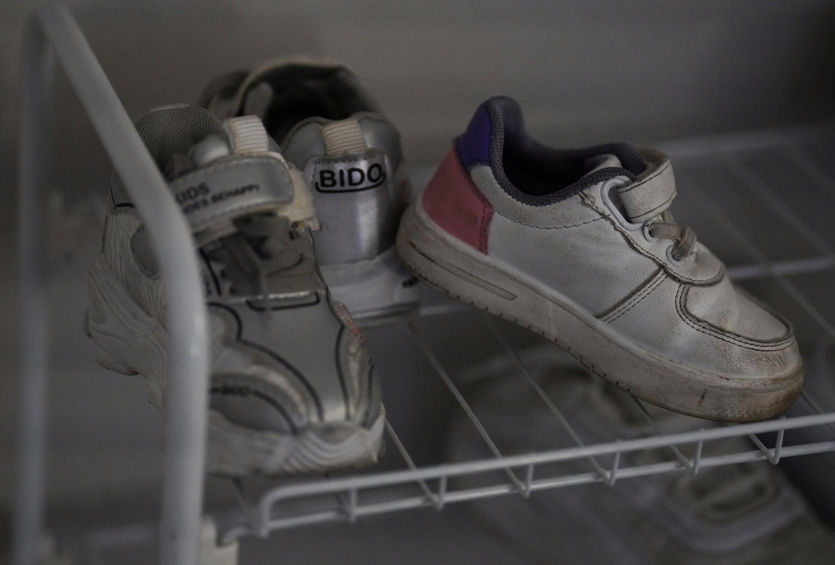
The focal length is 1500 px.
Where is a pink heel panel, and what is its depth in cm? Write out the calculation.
Position in the image: (457, 203)
Opposite edges: (441, 162), (485, 254)
Span in pixels = sqrt((485 - 441)^2 + (254 - 162)^2) = 102 px
Real span: about 4.2 cm
Distance = focal length * real span / span in pixels = 1500 * 4.2 / 102 = 61.8 cm
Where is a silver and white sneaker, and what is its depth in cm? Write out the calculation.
Position in the image: (598, 267)
Opposite edges: (441, 167), (795, 398)
Span in pixels = sqrt((795 - 441)^2 + (398 - 167)^2) = 423 px
Real span: about 16.9 cm
Distance = focal length * real span / span in pixels = 1500 * 16.9 / 423 = 59.9 cm
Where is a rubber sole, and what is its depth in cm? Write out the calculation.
Position in the image: (584, 331)
Opposite edges: (396, 240), (777, 414)
Span in pixels = sqrt((777 - 396)^2 + (414 - 240)^2) = 419 px
Real span: about 16.9 cm
Distance = focal length * real span / span in pixels = 1500 * 16.9 / 419 = 60.5 cm
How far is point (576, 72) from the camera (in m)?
0.79
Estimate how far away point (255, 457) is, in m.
0.52
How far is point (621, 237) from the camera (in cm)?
58.5
